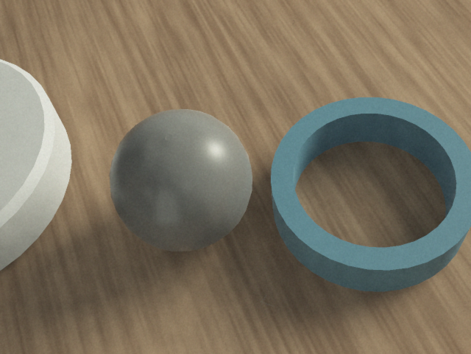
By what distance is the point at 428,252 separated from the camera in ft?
0.849

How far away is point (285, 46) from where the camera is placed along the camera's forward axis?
0.368 m

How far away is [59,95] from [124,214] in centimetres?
13.3

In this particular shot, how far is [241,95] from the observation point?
34.9cm

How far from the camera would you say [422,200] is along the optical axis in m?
0.301

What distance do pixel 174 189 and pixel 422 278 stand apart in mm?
121

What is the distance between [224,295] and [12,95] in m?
0.156

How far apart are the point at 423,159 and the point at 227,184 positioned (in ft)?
0.382

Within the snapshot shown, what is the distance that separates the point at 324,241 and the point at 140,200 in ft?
0.275

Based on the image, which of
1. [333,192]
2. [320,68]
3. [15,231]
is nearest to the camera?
[15,231]

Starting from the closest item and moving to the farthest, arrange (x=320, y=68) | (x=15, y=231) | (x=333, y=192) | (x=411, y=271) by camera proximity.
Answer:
1. (x=411, y=271)
2. (x=15, y=231)
3. (x=333, y=192)
4. (x=320, y=68)

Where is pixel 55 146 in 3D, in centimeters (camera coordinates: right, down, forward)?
(-9.2, -1.6, 30.5)

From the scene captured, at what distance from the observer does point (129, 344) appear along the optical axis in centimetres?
27.3

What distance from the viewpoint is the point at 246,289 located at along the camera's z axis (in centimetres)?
28.3

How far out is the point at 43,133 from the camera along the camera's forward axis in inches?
11.85

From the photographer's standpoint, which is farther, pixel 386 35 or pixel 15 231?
pixel 386 35

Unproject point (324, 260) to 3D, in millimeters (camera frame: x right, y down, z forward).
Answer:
(40, 37, 266)

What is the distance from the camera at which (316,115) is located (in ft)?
1.003

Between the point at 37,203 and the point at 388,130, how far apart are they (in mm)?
183

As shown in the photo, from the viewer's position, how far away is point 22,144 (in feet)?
0.979

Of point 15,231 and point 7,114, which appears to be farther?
point 7,114

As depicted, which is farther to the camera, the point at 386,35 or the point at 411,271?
the point at 386,35

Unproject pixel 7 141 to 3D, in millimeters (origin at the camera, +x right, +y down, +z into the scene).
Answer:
(-115, -18, 300)
